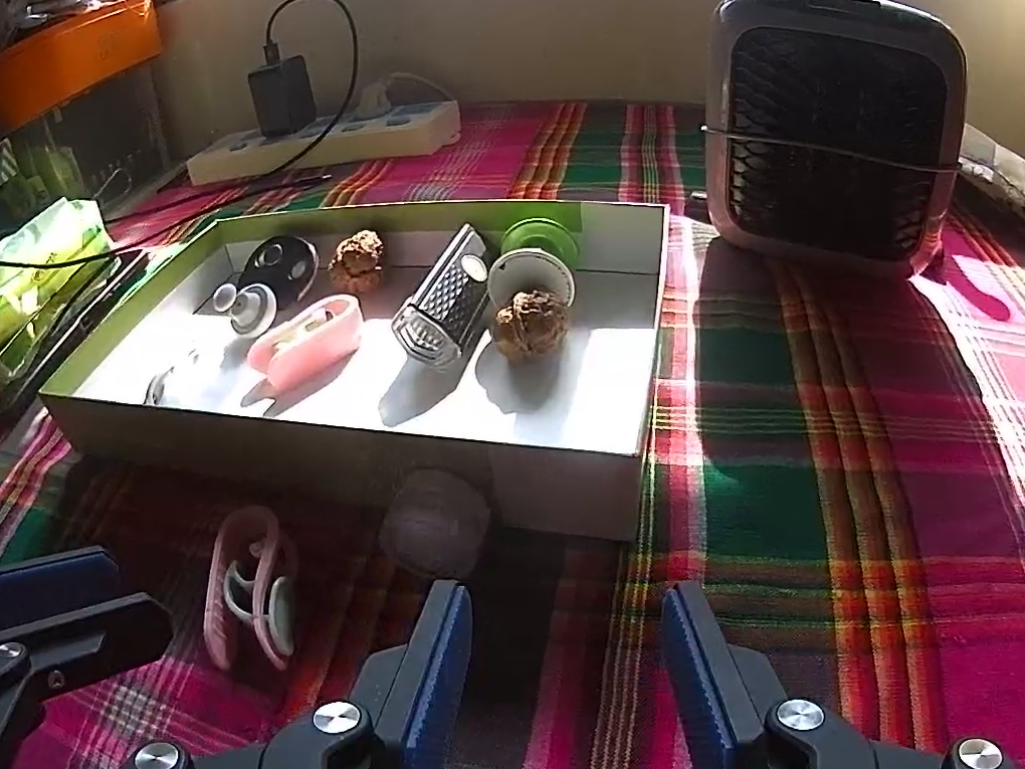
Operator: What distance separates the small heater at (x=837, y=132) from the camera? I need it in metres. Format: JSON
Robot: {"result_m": 0.219}
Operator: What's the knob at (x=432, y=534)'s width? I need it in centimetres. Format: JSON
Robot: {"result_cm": 2.6}
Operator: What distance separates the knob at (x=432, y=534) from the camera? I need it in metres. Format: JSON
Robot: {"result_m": 0.152}
